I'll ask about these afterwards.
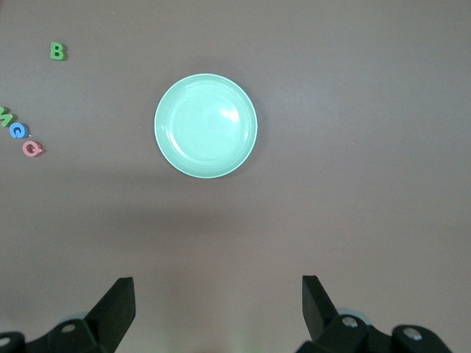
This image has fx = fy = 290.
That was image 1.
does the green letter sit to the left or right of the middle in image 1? left
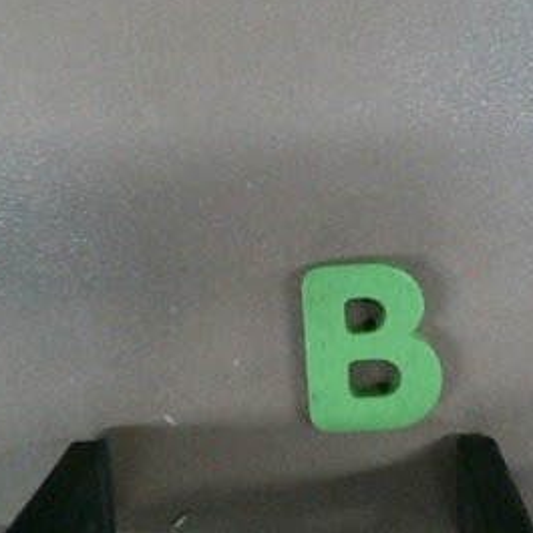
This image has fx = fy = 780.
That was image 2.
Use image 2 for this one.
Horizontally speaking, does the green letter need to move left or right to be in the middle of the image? left
